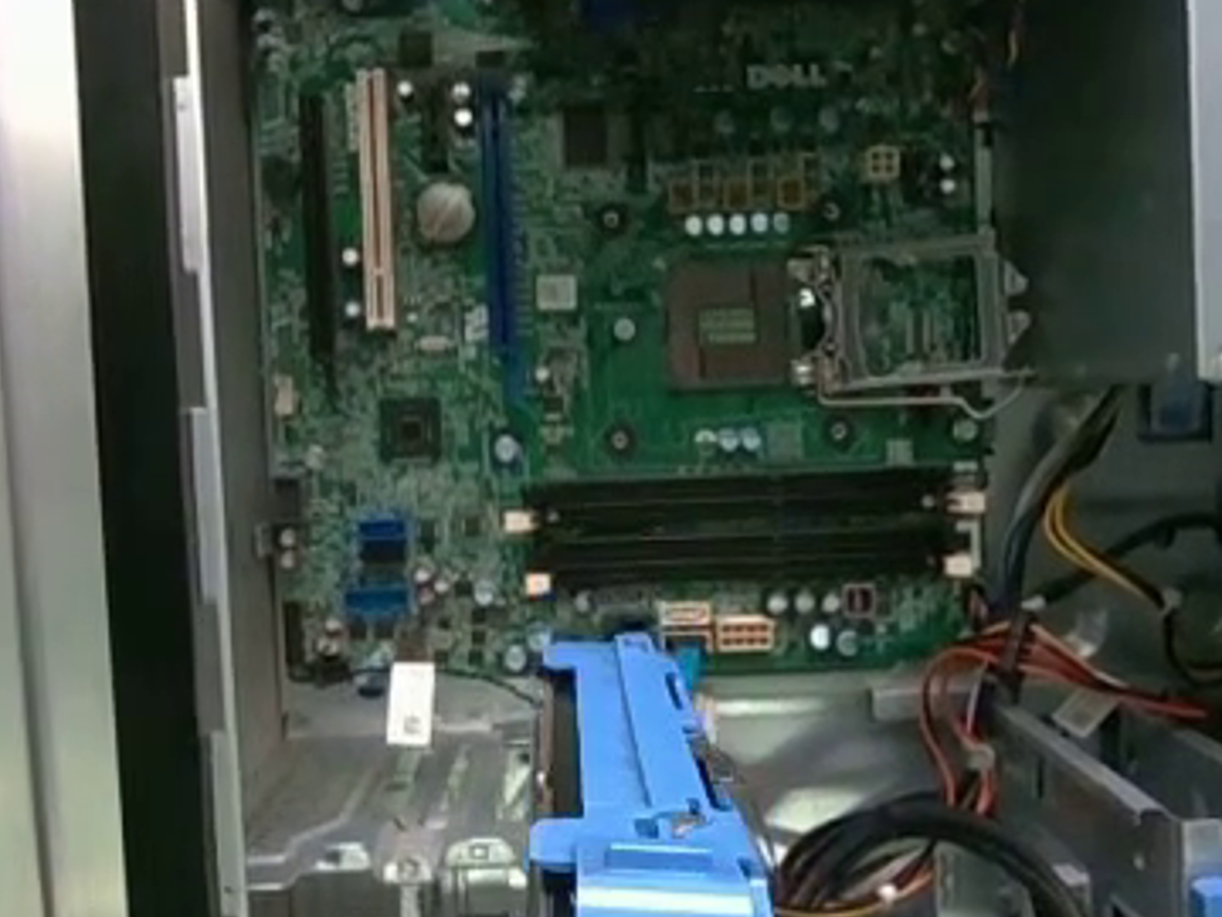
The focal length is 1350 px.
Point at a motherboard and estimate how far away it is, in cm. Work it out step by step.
Pixel: (636, 341)
Edge pixels: (267, 327), (1003, 298)
Apparent size = √((1003 - 267)² + (327 - 298)²) = 737 px
Actual size ≈ 24.6 cm
Distance = focal length × actual size / apparent size = 1350 × 24.6 / 737 = 45.1 cm
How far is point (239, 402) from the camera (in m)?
0.44
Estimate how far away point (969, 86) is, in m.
0.45
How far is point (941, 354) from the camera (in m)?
0.46
